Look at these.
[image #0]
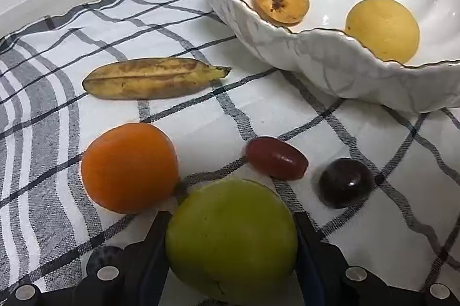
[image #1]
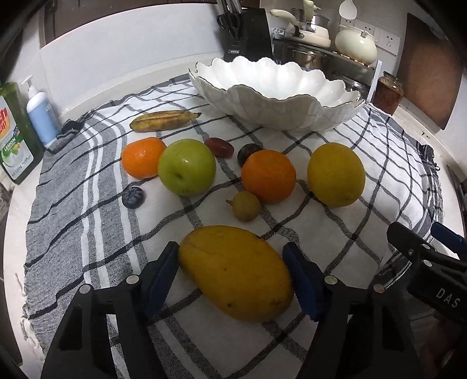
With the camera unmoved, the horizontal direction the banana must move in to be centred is right.
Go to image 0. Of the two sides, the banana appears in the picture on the left.
